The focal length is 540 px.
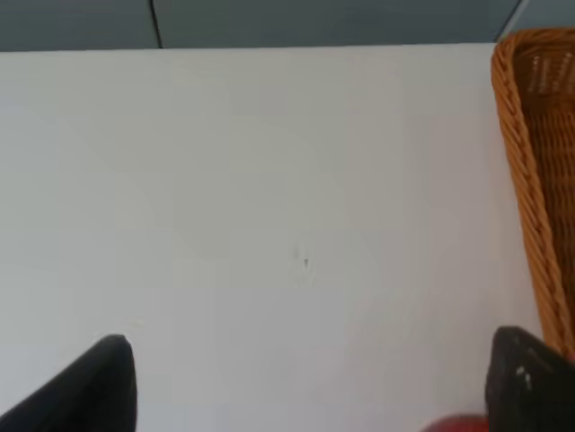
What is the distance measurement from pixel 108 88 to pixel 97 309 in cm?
16.2

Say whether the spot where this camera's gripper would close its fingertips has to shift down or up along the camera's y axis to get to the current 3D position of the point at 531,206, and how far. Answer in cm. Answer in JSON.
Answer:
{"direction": "up", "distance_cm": 3.8}

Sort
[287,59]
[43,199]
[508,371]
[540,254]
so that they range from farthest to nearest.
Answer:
[287,59], [43,199], [540,254], [508,371]

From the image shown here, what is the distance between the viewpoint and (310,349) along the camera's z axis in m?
0.35

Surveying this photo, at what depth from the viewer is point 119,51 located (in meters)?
0.42

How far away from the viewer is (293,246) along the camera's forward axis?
14.83 inches

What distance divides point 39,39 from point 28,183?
17.9 cm

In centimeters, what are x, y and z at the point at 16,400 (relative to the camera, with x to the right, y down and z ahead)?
(-16.5, 10.8, 32.8)

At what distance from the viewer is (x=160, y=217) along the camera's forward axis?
37.4cm

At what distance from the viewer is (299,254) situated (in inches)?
14.77

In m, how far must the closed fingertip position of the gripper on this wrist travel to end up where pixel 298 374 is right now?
0.23

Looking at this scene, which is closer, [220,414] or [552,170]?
[220,414]

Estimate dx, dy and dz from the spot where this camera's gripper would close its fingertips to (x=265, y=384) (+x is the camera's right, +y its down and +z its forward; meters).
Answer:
(-0.020, 0.074, 0.221)

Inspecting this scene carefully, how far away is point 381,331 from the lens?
1.189 feet

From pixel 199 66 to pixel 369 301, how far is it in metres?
0.22

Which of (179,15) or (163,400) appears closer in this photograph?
(163,400)

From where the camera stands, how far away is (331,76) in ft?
1.40

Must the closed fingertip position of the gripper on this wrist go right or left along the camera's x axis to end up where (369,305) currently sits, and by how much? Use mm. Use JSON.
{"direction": "right", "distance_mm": 49}

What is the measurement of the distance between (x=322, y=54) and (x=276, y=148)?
9.2 centimetres

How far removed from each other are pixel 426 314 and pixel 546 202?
11.8 cm

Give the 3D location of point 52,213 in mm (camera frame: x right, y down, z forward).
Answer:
(-161, -4, 368)

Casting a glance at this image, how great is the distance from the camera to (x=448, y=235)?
390 mm

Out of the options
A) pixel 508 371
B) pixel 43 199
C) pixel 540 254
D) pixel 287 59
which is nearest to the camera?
pixel 508 371

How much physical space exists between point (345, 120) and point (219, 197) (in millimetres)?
113

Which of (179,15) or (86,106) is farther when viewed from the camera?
(179,15)

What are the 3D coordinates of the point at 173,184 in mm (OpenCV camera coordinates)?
(-83, -25, 384)

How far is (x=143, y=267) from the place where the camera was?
362mm
